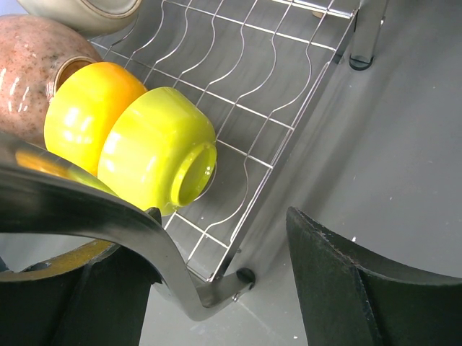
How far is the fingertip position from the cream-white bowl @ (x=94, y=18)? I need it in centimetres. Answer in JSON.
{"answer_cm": 25.4}
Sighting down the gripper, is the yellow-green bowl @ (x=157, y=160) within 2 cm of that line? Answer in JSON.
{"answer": false}
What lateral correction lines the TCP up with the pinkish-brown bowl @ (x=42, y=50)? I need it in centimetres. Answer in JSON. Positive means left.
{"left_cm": 15.5}
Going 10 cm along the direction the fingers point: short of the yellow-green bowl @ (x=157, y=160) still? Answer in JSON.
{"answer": false}
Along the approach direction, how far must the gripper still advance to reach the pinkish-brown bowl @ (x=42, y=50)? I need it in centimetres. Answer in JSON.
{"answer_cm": 15.3}
